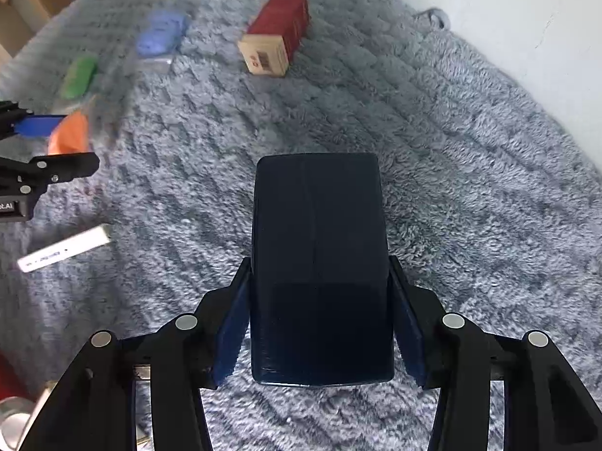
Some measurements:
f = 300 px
What would you say the width of the dark blue box located at (318, 244) is?
Options: 2.0 cm | 5.0 cm | 3.2 cm
=> 5.0 cm
How far from the camera would you say the dark blue box located at (318, 244) is?
Options: 5.0 cm | 10.8 cm
=> 10.8 cm
